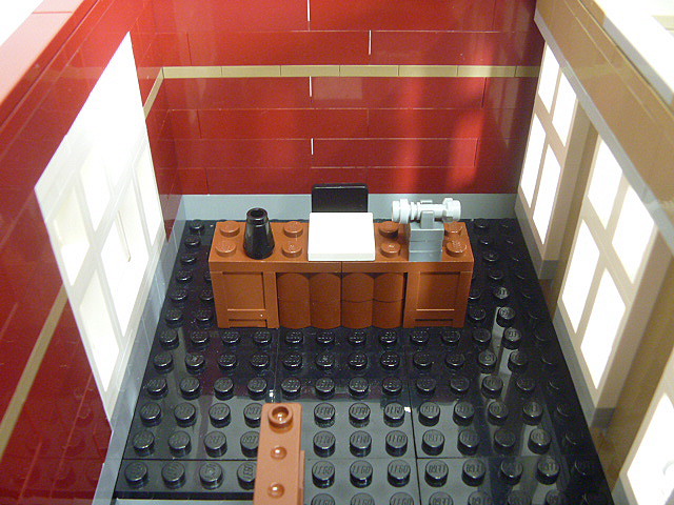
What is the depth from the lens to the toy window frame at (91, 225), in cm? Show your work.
Edge pixels: (127, 34), (108, 418)
Real size across the view ≈ 8.4 cm
Size in pixels = √((127 - 108)² + (418 - 34)²) = 384 px
Focal length ≈ 680 px
Depth = focal length · real size / size in pixels = 680 · 8.4 / 384 = 14.9 cm
